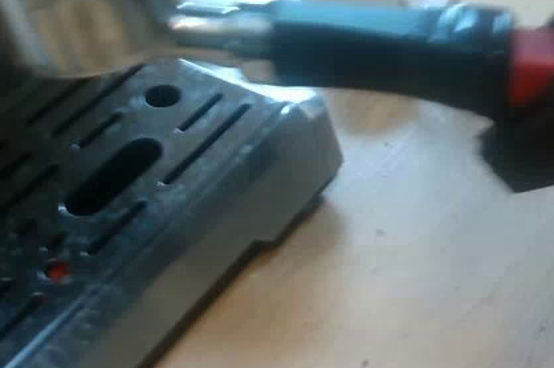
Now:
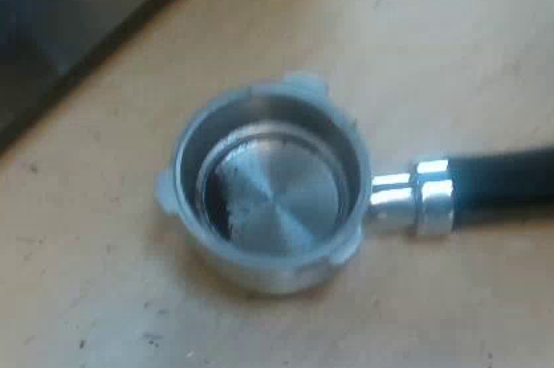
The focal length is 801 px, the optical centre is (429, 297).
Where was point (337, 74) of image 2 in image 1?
[348, 328]
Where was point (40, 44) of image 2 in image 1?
[122, 346]
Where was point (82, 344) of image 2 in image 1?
out of view
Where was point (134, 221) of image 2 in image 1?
out of view
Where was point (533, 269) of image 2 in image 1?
out of view
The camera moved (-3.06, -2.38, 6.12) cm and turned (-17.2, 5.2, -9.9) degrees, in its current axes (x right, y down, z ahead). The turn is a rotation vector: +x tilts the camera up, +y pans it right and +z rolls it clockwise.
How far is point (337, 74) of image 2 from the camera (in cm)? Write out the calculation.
In image 1: (348, 328)
Lens distortion: small
Corrected for the turn = (348, 328) rotated by (17.2, -5.2, 9.9) degrees = (286, 60)
Parallax in x = 286 - 337 = -51 px
Pixels from centre = 286 - 429 = -143 px
Depth = (focal length · move right - pixels from centre · move ahead) / parallax = (801 · (-3.06) - (-143) · 6.12) / (-51) = (-2451.06 - (-875.16)) / (-51) = -1575.9 / (-51) = 30.9 cm
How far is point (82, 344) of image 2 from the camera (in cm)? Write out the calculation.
In image 1: out of view, so can't triangulate
Depth ≈ 24.9 cm
